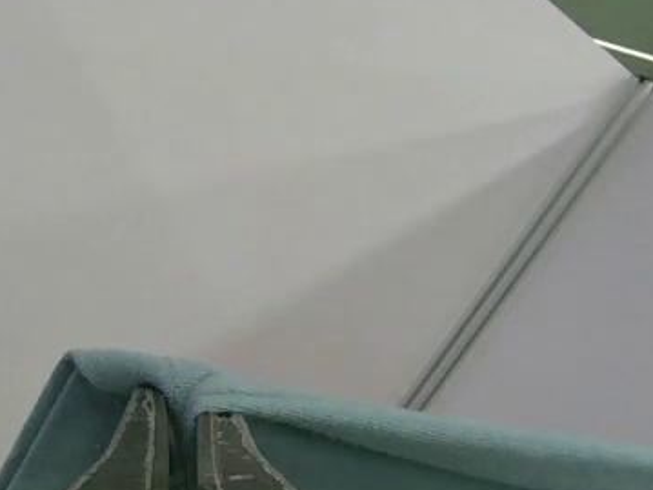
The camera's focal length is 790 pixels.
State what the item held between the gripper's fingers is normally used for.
It is normally used for wiping or drying things.

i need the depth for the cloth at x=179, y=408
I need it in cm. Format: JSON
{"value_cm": 12.2}

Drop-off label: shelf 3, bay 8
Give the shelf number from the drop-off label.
The shelf number is 3.

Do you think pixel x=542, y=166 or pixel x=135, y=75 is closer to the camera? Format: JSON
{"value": "pixel x=135, y=75"}

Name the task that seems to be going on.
Handling or folding a cloth

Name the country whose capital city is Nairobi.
Kenya

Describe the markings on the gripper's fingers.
Pale scuffs and worn edges

